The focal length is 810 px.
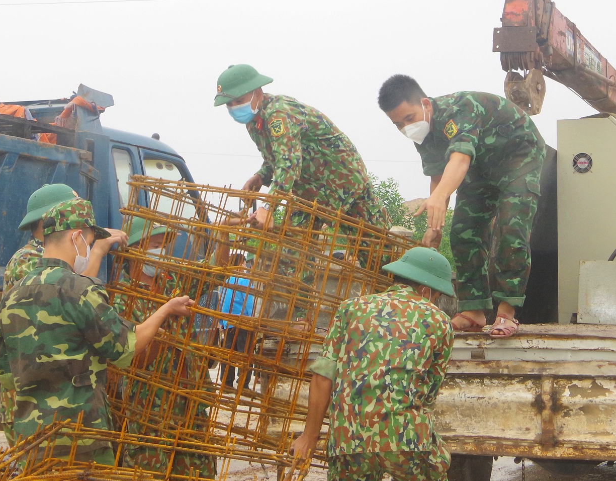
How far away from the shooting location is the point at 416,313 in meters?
2.96

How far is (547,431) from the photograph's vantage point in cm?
336

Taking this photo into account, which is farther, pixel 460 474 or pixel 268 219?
pixel 460 474

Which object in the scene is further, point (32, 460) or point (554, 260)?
point (554, 260)

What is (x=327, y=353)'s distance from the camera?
3.09m

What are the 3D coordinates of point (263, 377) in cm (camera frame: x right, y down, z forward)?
(-20, 61, 360)

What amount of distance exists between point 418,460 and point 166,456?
1.28 metres

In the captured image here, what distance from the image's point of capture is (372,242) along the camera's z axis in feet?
11.9

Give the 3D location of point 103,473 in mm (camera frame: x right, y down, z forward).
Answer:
(-632, 720, 2534)

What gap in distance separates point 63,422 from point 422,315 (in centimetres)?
129

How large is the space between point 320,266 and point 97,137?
335cm

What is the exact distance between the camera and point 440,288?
3161 mm

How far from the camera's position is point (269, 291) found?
3022mm

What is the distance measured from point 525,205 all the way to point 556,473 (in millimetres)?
1390

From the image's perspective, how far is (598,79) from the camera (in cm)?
698

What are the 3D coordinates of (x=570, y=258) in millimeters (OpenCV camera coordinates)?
(1822, 124, 5595)

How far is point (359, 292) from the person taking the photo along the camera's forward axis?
12.7 feet

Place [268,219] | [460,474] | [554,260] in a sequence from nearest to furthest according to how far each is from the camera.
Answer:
[268,219] → [460,474] → [554,260]

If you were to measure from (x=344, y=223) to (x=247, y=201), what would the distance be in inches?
16.8

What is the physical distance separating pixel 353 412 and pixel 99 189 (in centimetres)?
377

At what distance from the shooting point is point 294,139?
160 inches

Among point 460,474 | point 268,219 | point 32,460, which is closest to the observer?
point 32,460

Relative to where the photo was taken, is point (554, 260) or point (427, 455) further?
point (554, 260)
